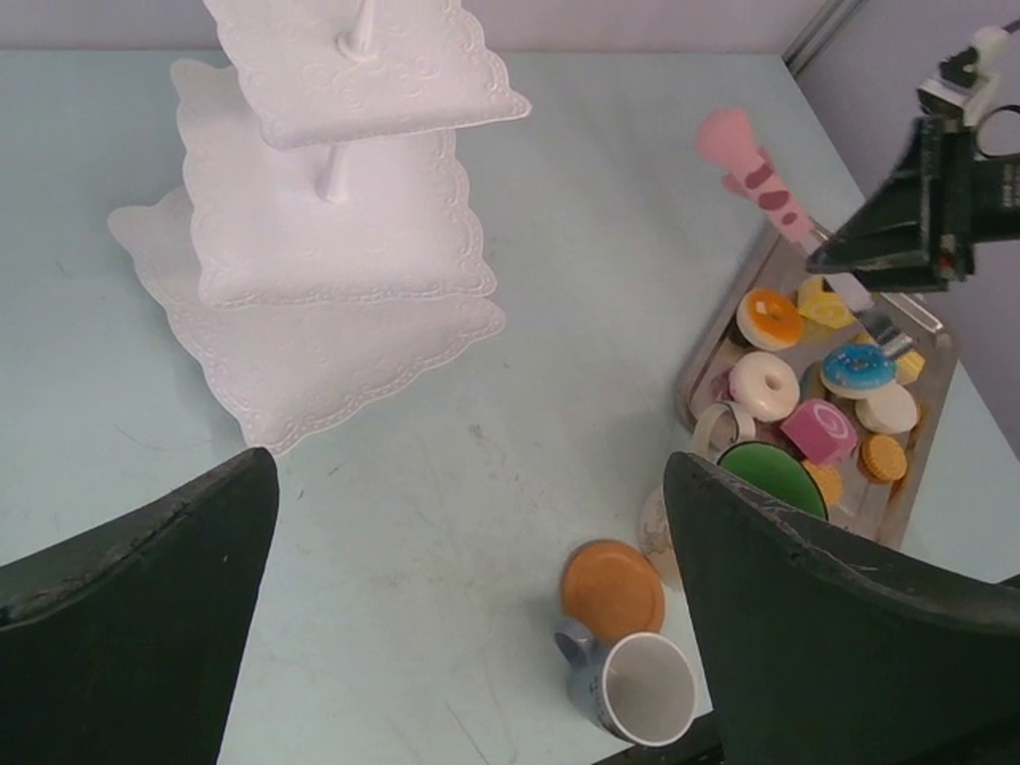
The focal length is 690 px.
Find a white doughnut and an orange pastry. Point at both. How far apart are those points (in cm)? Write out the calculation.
White doughnut: at (764, 383), depth ≈ 64.8 cm
Orange pastry: at (767, 311), depth ≈ 68.6 cm
Difference across the image ≈ 7.5 cm
Depth difference = 68.6 − 64.8 = 3.8 cm
Distance = √(difference across the image² + depth difference²) = √(7.5² + 3.8²) = 8.4 cm
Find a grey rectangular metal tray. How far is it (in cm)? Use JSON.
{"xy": [870, 513], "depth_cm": 66.0}
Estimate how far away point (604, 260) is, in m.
0.695
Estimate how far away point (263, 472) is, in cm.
13.9
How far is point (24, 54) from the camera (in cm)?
60.1
